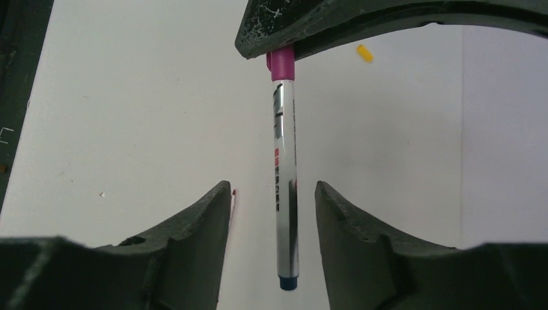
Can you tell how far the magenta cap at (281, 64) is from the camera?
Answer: about 4.9 in
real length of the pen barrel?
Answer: about 3.6 in
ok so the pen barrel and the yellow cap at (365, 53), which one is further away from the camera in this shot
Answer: the yellow cap
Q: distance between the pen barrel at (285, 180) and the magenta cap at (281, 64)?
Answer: about 2.1 in
